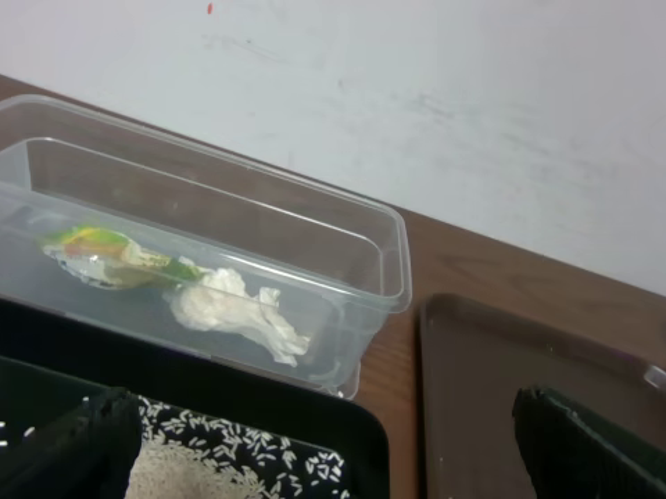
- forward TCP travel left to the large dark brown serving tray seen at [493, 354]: 0.267 m.
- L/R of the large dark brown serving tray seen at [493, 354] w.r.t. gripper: Right.
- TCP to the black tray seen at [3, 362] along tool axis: 0.143 m.
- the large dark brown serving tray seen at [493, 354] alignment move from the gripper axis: 0.158 m to the right; 0.202 m down.
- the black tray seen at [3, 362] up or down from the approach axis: Down.
